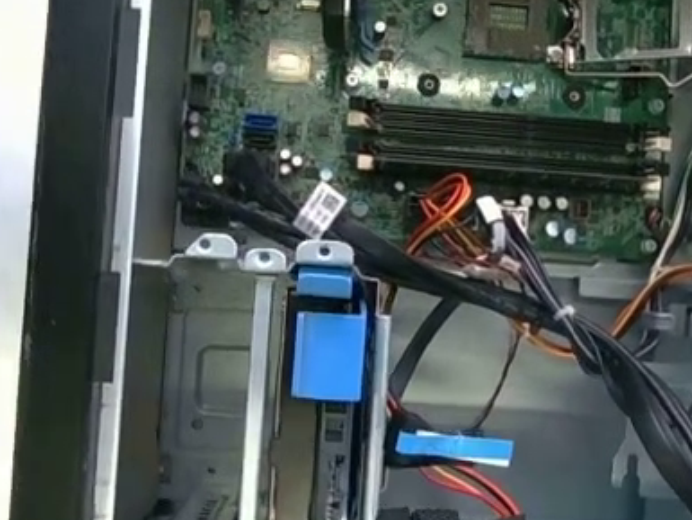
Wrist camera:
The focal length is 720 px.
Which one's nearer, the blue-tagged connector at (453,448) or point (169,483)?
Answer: the blue-tagged connector at (453,448)
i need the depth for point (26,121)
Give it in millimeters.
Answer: 375 mm
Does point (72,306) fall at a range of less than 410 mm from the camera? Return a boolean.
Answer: true
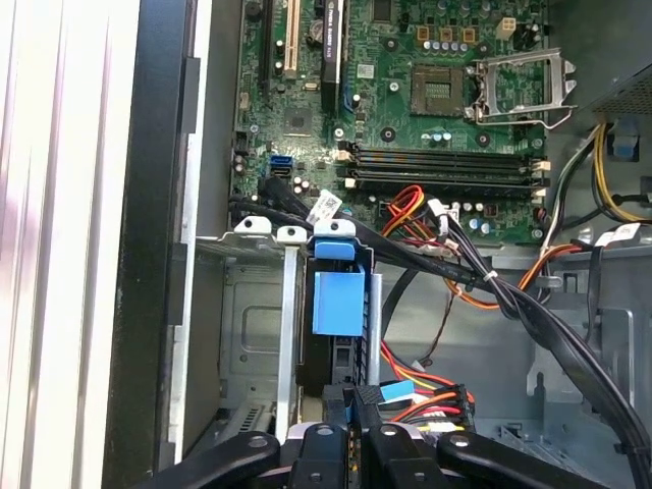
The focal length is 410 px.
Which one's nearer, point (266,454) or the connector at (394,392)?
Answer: point (266,454)
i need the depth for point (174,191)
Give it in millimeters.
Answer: 156 mm
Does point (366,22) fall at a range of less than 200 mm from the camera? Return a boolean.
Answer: false
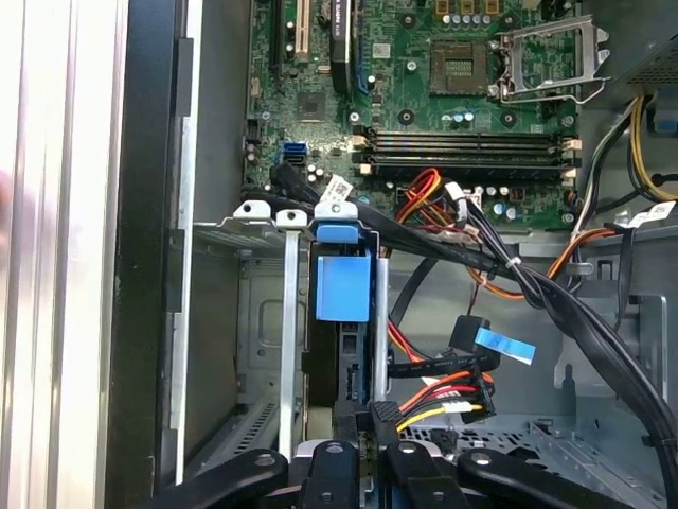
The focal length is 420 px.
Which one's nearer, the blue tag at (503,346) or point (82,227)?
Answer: the blue tag at (503,346)
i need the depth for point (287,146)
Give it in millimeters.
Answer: 310 mm
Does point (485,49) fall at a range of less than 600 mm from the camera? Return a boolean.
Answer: true
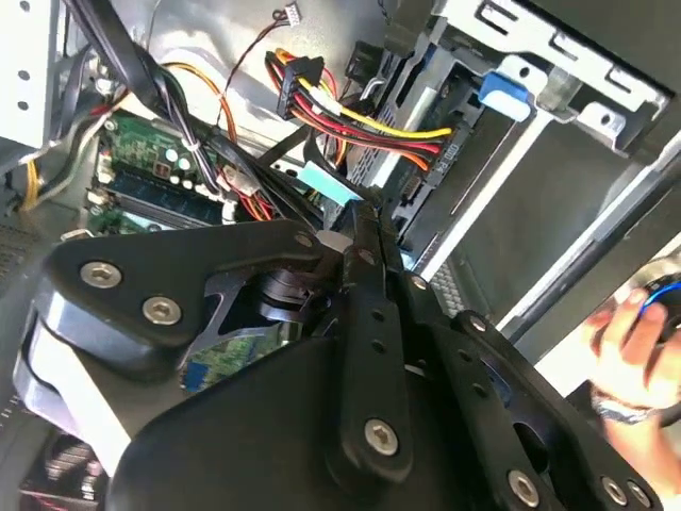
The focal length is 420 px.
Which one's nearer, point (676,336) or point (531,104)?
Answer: point (531,104)
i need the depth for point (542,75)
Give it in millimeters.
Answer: 134 mm
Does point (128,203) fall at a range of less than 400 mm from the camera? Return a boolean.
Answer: true
